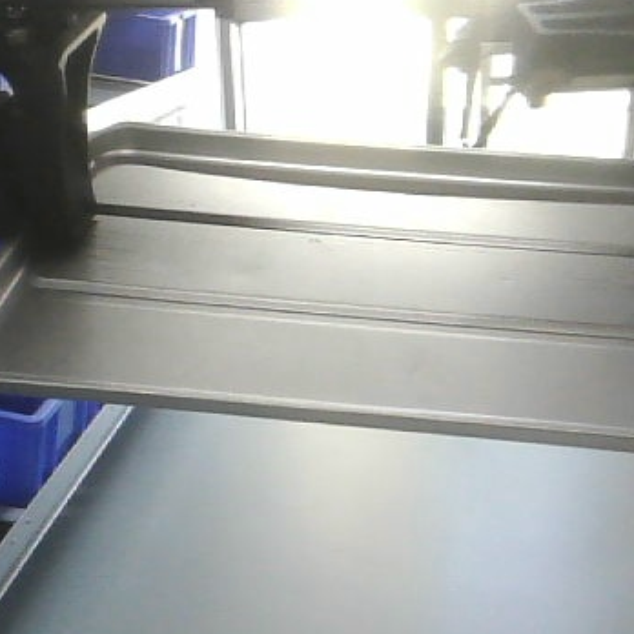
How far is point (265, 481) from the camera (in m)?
1.969
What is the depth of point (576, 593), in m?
1.577
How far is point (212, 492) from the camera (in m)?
1.908
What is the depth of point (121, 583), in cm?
164.8
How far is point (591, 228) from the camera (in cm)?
31.6
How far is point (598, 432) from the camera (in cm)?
24.1
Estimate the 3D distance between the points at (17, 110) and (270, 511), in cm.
163.6
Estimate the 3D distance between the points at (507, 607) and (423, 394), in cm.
138.2
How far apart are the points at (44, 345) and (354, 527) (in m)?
1.565
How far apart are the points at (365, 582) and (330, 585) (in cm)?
6.4
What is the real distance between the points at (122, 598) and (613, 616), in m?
0.849
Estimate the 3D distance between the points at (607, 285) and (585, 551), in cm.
148.3
